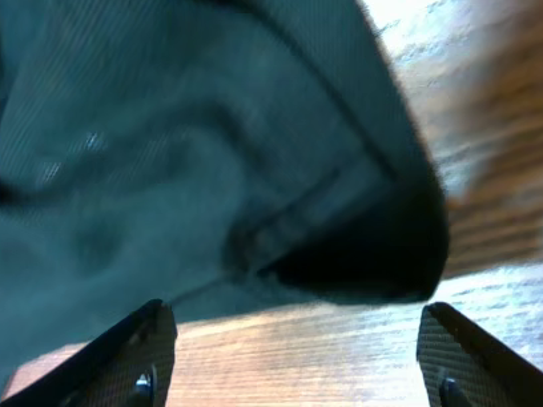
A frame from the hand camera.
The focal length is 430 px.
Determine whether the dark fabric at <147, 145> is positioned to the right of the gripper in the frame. no
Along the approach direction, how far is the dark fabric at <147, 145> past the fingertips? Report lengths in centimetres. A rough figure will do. 3 cm.
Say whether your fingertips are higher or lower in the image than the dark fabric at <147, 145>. Lower.
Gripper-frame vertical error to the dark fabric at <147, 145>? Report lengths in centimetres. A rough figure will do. Up: 3 cm.
